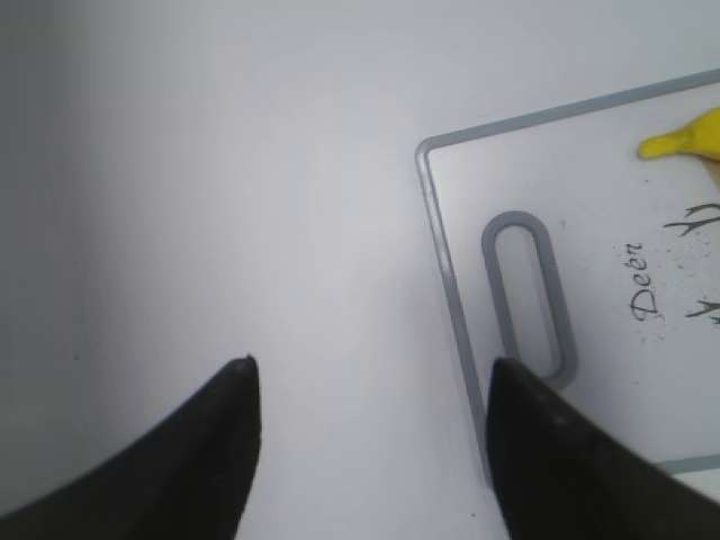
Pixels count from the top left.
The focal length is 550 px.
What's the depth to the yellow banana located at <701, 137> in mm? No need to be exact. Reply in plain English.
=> The depth is 304 mm.
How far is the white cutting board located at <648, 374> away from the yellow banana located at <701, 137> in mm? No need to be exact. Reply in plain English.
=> Looks like 136 mm.
